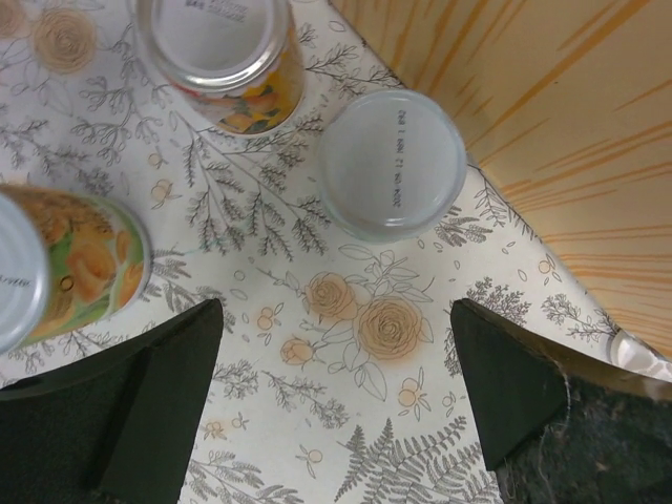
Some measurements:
To shift the view from the white cap @ (393,156) toward the can @ (76,263), should the camera pan right or left? left
In image pixel coordinates, with x growing rightward, does the white cap @ (393,156) have a smaller x value than the can @ (76,263)? no
If this image loads line by line from the bottom up, which of the can @ (76,263) or the white cap @ (393,156) appears on screen first? the can
